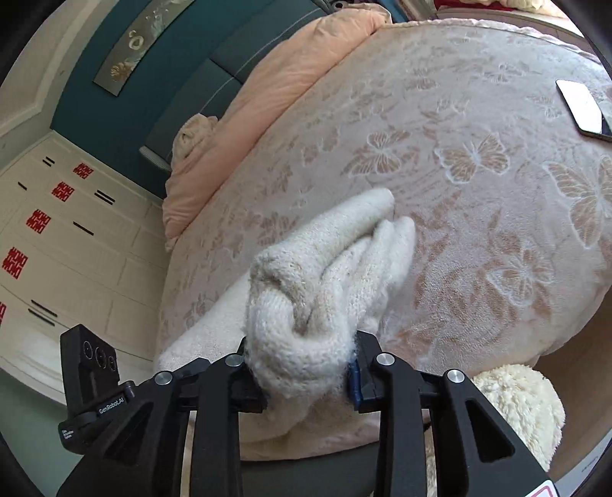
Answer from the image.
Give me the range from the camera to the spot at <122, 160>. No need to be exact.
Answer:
Its depth is about 164 cm.
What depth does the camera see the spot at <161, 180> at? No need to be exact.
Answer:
The camera is 192 cm from the spot at <161, 180>.
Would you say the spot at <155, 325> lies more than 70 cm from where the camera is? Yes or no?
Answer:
yes
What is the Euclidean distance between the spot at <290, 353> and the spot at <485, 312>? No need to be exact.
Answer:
Straight line: 20 cm.
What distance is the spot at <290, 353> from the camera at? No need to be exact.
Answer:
Looks like 7 cm.
